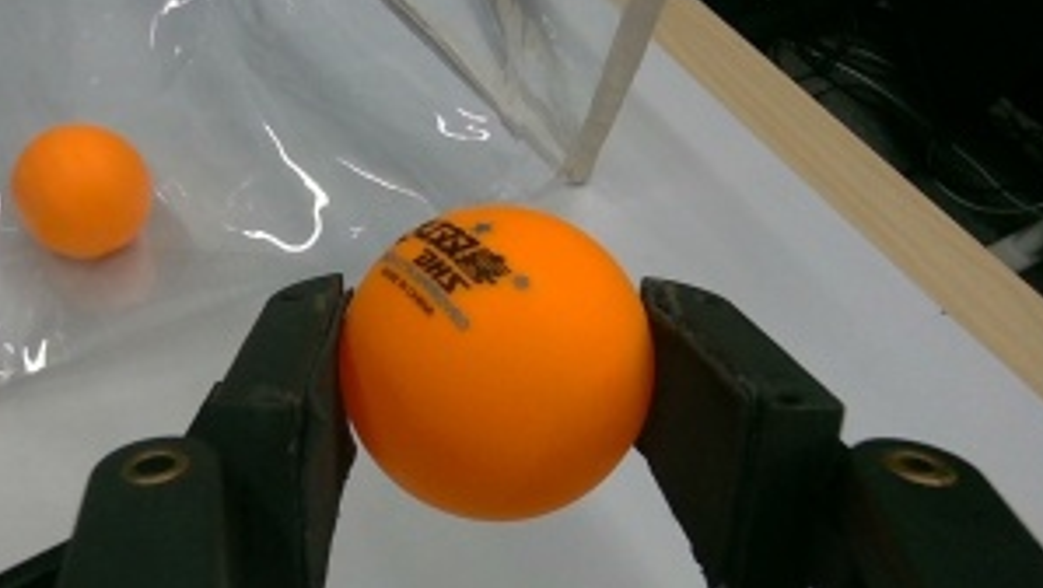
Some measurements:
the orange ball at (495, 358) how wide
(in centimeters) Roughly is fine. Just the number.
3
The orange ball at (495, 358) is how far from the camera? (in centimeters) Roughly is fine. Just the number.
7
